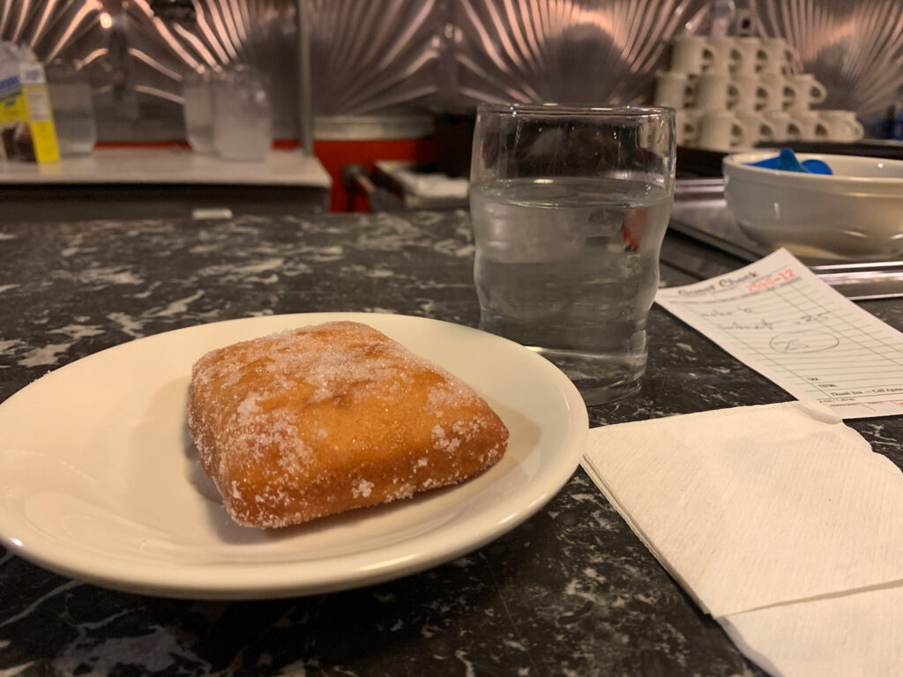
[INFO] depth to the fried dough pastry: 29 cm
[INFO] how much farther the surface at x=168, y=349 is than the surface at x=902, y=575: 5 cm
[INFO] distant one of the surface at x=180, y=503, the surface at x=595, y=374: The surface at x=595, y=374
[INFO] the drinking glass at pixel x=573, y=234 depth value: 35 cm
[INFO] real distance the drinking glass at pixel x=573, y=234 to the fried dough pastry at pixel x=332, y=424: 12 cm
[INFO] the surface at x=595, y=374 / the surface at x=168, y=349 distance: 16 cm
[INFO] the surface at x=180, y=503 distance from the surface at x=902, y=575: 23 cm
